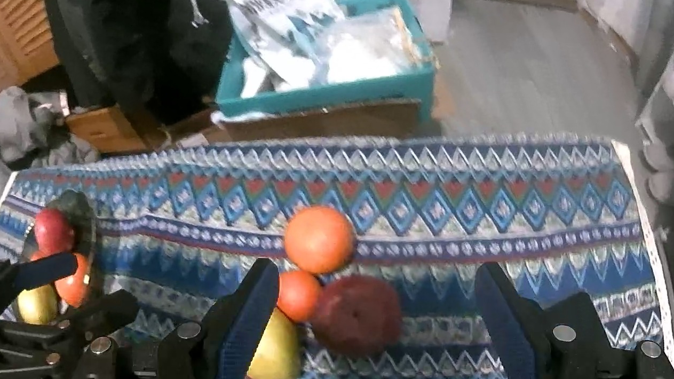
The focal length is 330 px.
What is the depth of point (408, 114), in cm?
53.8
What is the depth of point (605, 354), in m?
0.064
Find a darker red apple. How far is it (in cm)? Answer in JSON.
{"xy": [357, 309], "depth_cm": 23.2}
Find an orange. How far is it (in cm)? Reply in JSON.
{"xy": [319, 235], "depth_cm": 27.4}
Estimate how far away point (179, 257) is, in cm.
30.4
